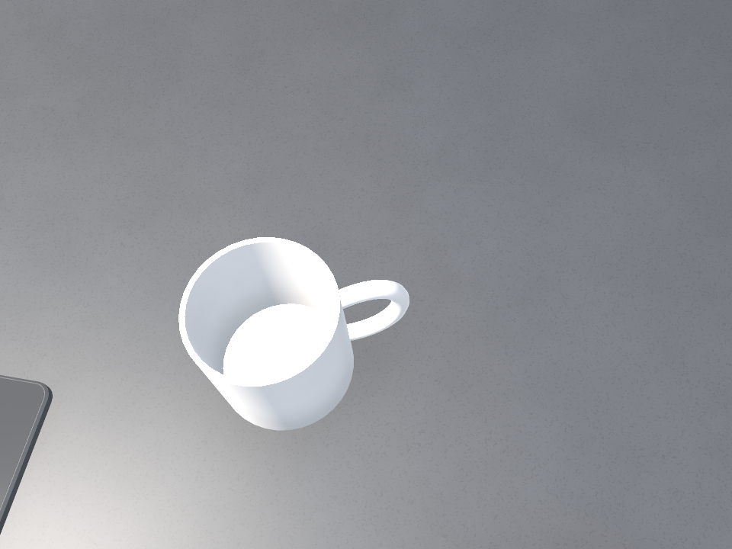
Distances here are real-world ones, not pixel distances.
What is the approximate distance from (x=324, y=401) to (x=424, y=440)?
6.1cm

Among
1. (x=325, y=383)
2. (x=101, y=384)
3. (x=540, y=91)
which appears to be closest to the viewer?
(x=325, y=383)

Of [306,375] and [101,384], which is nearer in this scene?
[306,375]

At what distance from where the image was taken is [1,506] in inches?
15.58

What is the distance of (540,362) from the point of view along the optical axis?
420 millimetres

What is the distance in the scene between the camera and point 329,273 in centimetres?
36.3

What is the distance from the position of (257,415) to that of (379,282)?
3.90 inches

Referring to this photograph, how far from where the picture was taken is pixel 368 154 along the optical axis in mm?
494

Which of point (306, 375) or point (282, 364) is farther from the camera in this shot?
point (282, 364)

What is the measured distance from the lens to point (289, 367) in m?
0.425

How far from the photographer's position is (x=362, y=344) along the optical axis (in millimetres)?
432

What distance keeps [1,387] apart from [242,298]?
0.506ft

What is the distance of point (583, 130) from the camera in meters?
0.491

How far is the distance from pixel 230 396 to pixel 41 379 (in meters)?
0.144

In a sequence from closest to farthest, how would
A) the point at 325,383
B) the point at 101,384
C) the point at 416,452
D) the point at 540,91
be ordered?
the point at 325,383, the point at 416,452, the point at 101,384, the point at 540,91

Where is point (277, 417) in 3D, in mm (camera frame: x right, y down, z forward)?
(-48, 77, 388)

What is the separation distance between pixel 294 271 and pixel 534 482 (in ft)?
0.571

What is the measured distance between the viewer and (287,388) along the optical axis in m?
0.350

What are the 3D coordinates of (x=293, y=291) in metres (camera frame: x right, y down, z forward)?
(-0.043, 0.010, 0.426)

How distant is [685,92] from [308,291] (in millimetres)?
300

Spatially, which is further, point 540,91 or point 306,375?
point 540,91

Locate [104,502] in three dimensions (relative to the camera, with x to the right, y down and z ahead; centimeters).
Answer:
(-14.5, 12.7, 40.1)

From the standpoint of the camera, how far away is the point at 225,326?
42.1 centimetres
